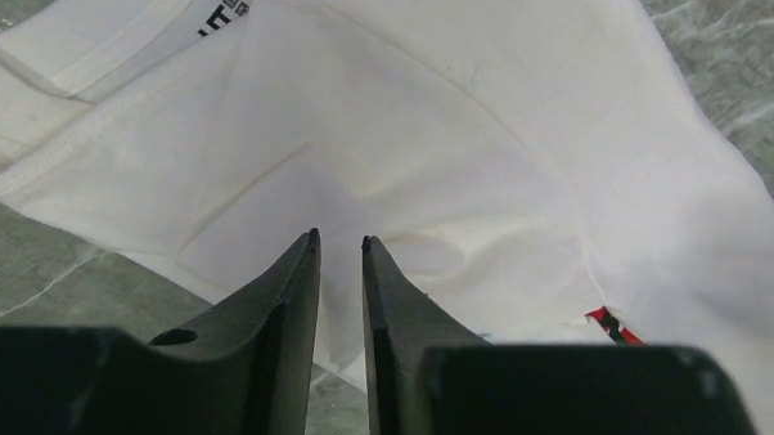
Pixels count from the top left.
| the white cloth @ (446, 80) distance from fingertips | 0.115 metres |
